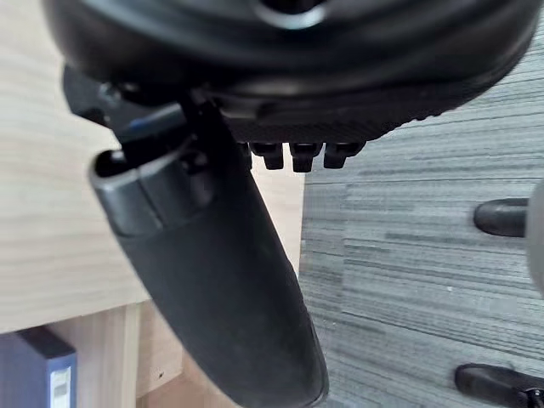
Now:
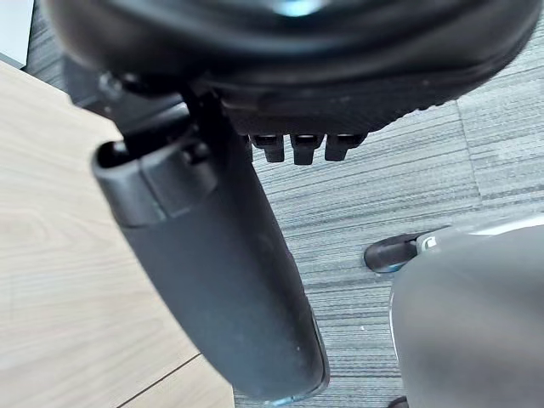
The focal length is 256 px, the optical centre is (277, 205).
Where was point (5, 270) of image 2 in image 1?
hidden
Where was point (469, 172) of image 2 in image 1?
out of view
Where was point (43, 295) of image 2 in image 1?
hidden
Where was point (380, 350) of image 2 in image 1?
[464, 315]
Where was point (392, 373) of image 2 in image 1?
[471, 340]
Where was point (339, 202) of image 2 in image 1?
[456, 150]
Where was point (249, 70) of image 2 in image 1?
on the gripper
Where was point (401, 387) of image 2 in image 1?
[478, 356]
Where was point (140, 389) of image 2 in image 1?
hidden
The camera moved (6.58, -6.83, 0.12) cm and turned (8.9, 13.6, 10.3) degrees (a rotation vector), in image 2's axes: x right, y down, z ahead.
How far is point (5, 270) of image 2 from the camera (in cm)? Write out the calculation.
Match in image 1: hidden, so can't triangulate
Depth by eye ≈ 26.3 cm
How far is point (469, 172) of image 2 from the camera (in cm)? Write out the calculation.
Match in image 1: out of view, so can't triangulate
Depth by eye ≈ 52.6 cm
